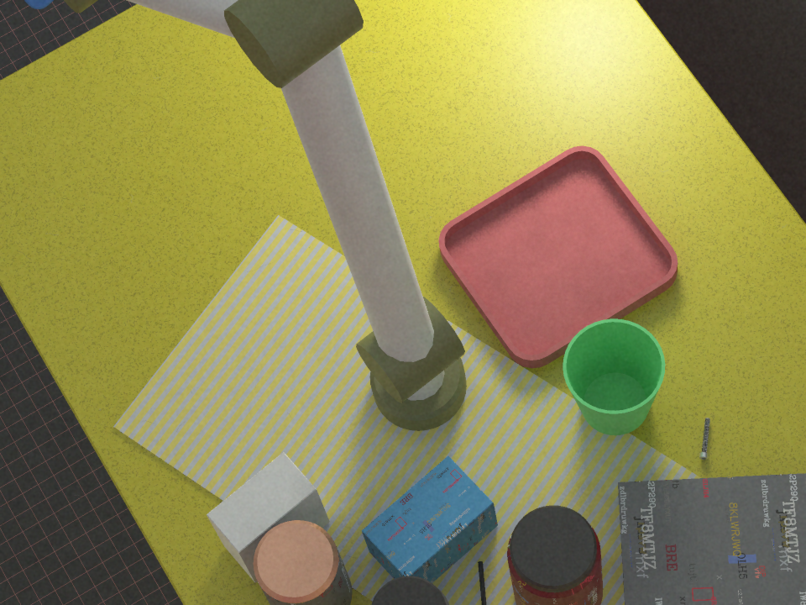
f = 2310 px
(1) For this image, determine the depth of the box at (x=431, y=524). Give it in metres.
Solution: 2.03 m or so.
(2) For this image, determine the depth of the cup at (x=614, y=374). Give it in metres.
Solution: 2.14 m or so.
(3) For this image, determine the depth of the jar at (x=555, y=559). Give it in metres.
Solution: 1.93 m or so.
(4) For this image, determine the depth of the bolt at (x=705, y=439). Give it in metres.
Solution: 2.10 m or so.
(5) For this image, determine the depth of the surface at (x=798, y=526). Give it in metres.
Solution: 2.04 m or so.
(6) For this image, determine the depth of the surface at (x=348, y=284). Give it in metres.
Solution: 2.20 m or so.
(7) How far are the box at (x=431, y=524) and the bolt at (x=705, y=439) from each other (metres)?
Solution: My estimate is 0.27 m.
